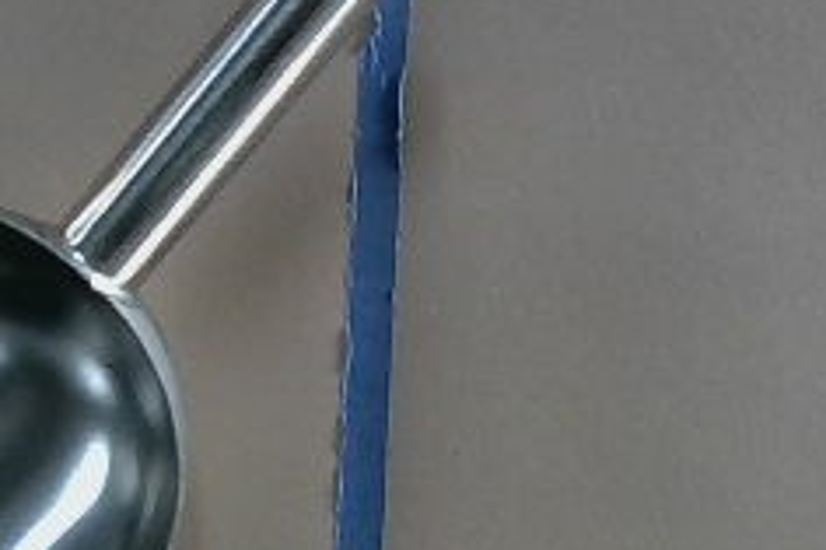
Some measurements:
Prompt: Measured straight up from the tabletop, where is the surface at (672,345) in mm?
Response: 0 mm

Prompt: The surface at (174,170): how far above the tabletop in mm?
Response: 49 mm

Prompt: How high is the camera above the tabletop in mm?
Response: 348 mm

